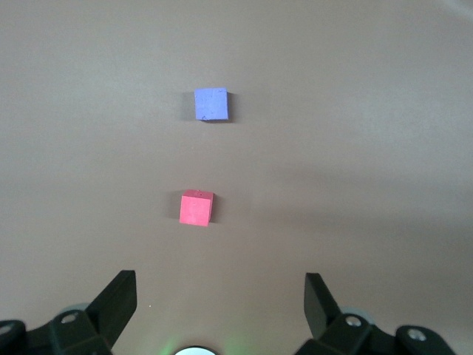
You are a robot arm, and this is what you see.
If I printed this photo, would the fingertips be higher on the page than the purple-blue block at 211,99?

no

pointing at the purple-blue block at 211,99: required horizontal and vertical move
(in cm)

4.4 to the left / 18.4 up

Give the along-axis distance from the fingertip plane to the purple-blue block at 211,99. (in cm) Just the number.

40.7

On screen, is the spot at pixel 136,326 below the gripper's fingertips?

yes

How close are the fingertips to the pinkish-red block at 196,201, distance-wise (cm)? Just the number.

43.3

